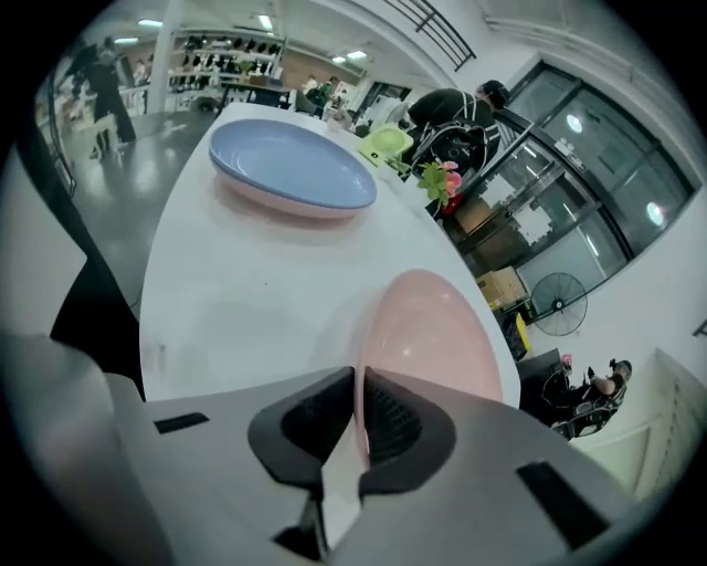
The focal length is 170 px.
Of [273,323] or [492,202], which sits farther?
[492,202]

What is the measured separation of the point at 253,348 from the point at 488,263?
11.844ft

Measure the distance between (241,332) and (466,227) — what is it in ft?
12.706

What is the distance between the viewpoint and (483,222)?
268.1 cm

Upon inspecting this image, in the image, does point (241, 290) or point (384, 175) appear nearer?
point (241, 290)

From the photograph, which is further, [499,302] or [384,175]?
[499,302]

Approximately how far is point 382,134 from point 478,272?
3.283 metres

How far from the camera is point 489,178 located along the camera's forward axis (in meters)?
2.413

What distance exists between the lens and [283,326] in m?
0.155

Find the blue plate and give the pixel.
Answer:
[289,166]

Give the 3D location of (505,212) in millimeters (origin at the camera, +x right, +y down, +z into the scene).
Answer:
(2636, -1339, 2301)

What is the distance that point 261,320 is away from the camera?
5.82 inches

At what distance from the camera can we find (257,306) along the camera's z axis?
15.1cm

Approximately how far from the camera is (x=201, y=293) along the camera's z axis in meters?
0.129

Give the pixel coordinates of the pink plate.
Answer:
(432,332)

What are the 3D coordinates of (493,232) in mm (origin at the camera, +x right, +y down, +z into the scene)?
(2489, -1010, 2542)

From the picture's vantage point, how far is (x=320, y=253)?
213 mm

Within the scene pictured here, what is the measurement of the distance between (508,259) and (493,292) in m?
1.071

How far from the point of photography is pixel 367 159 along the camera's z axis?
48.4 cm
